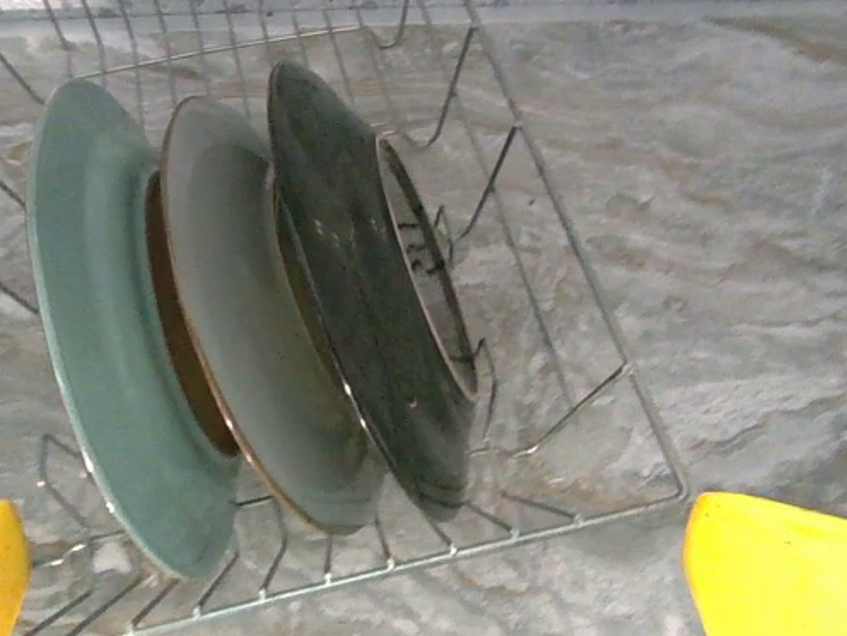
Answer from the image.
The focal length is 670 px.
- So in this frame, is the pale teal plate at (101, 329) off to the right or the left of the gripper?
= left
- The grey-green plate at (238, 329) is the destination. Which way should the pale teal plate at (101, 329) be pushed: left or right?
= right
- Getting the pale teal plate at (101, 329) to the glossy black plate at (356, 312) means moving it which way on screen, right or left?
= right
